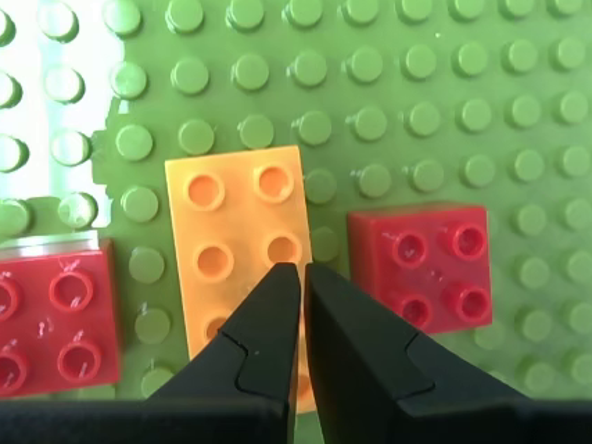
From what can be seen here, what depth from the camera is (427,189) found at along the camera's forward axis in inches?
6.28

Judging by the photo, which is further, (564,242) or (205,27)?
(564,242)

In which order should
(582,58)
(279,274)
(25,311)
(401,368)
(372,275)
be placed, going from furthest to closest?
(582,58) > (372,275) > (25,311) > (279,274) > (401,368)

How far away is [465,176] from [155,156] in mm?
88

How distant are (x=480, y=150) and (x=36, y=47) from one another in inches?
4.98

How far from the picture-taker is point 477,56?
15.8 centimetres

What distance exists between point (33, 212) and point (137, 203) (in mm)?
27

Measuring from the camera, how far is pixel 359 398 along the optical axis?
0.072 meters

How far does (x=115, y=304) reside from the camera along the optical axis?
136 millimetres

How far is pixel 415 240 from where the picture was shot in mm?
141

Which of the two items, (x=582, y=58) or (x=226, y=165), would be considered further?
(x=582, y=58)

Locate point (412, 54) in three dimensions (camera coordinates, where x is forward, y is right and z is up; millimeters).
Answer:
(153, 32, 47)

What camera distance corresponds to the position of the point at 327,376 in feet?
0.285

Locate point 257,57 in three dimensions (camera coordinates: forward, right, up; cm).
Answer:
(14.4, -1.0, 4.4)

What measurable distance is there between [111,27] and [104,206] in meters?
0.047

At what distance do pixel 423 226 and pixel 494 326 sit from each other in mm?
49

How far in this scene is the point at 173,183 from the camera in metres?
0.123

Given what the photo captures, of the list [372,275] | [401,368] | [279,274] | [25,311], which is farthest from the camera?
[372,275]

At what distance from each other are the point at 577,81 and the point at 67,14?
0.148 metres

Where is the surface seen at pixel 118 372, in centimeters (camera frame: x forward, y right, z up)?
(13.1, -4.3, -3.6)

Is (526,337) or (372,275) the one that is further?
(526,337)

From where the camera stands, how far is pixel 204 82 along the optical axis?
141 mm

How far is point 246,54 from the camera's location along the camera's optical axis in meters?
0.143
